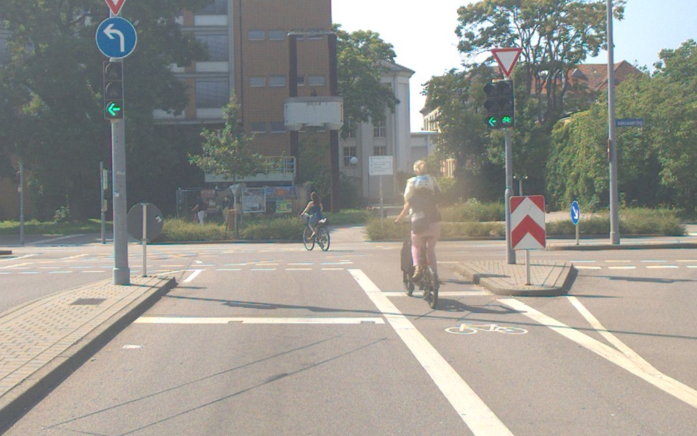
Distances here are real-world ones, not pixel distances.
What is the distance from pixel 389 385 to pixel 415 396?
1.57 ft

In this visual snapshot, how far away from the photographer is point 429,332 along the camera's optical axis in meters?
10.6

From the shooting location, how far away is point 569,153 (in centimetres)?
6178

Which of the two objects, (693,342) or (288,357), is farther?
(693,342)

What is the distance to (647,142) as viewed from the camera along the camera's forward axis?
154ft

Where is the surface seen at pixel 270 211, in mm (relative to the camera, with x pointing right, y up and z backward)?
(-4197, 340, -52535)

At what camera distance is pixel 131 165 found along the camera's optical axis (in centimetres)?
5307

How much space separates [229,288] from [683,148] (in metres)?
33.4

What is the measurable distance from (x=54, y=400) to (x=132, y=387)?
620mm

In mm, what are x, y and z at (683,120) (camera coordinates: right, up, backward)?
(14530, 4040, -43132)

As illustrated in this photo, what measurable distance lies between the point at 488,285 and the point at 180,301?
15.6 feet

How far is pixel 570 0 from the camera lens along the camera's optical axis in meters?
70.0

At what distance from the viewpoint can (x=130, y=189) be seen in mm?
61791

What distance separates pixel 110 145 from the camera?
52515 millimetres

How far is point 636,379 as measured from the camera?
8.14m

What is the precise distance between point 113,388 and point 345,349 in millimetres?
2673

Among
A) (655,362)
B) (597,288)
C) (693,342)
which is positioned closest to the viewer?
(655,362)

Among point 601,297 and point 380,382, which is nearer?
point 380,382

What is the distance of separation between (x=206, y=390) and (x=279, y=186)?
4479cm

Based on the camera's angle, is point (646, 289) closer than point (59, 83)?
Yes

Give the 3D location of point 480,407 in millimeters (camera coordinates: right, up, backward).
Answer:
(932, -1271, -7048)

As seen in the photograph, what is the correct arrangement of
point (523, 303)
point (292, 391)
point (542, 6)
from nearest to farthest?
1. point (292, 391)
2. point (523, 303)
3. point (542, 6)

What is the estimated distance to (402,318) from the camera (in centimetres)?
1171
